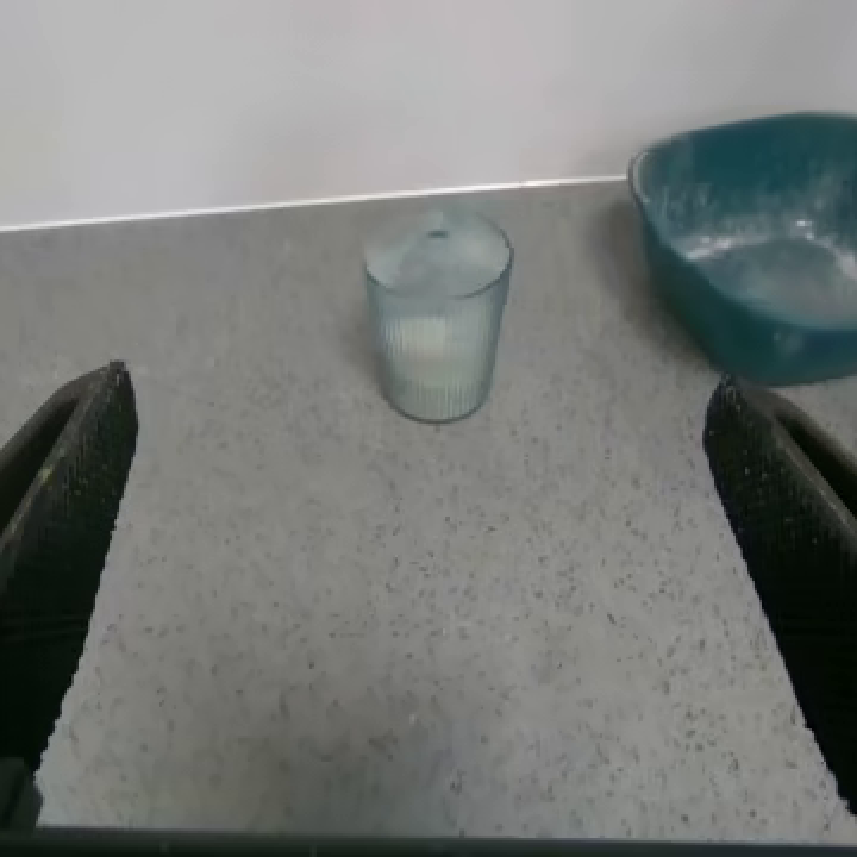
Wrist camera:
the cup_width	7.3cm
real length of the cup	12.8cm
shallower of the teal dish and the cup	the cup
